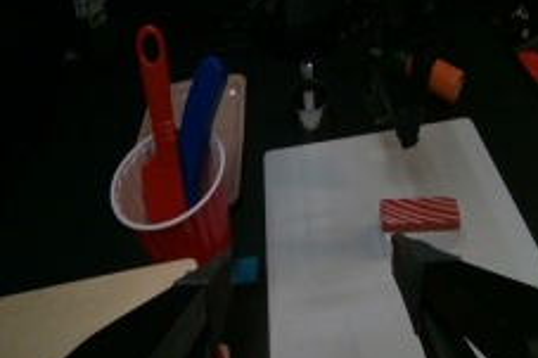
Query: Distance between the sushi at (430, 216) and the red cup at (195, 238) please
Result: 22.2 cm
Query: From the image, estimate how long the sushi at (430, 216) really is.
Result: 7.5 cm
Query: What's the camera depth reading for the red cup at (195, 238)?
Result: 31.7 cm
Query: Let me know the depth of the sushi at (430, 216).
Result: 36.4 cm
